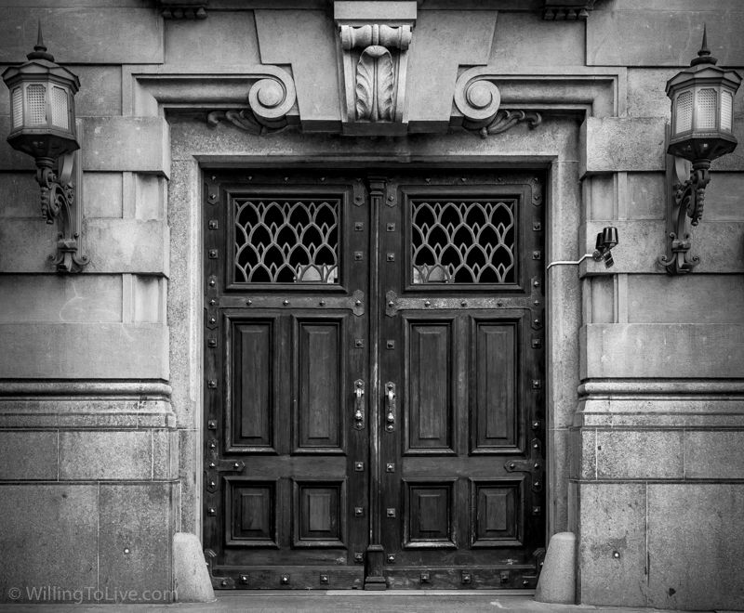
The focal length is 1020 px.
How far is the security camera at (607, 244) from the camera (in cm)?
837.5
